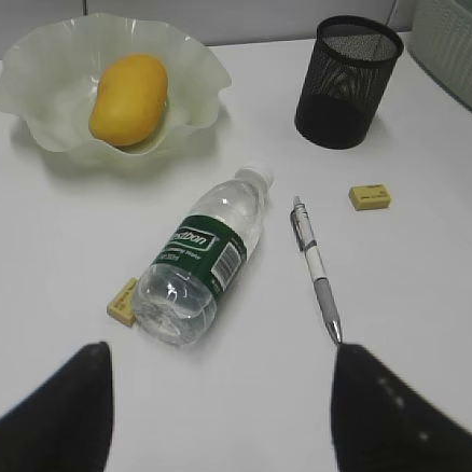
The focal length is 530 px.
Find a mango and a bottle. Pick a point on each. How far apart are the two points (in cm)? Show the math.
Mango: at (134, 85), depth ~ 50.0 cm
Bottle: at (177, 295), depth ~ 35.6 cm
Gap across the image ~ 18.9 cm
Depth gap = 50.0 - 35.6 = 14.4 cm
Straight-line distance = sqrt(gap across the image**2 + depth gap**2) = sqrt(18.9**2 + 14.4**2) = 23.8 cm
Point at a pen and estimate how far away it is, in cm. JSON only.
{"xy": [306, 239], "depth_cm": 45.1}
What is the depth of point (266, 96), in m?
0.601
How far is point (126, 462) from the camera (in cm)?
32.8
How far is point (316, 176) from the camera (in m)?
0.519
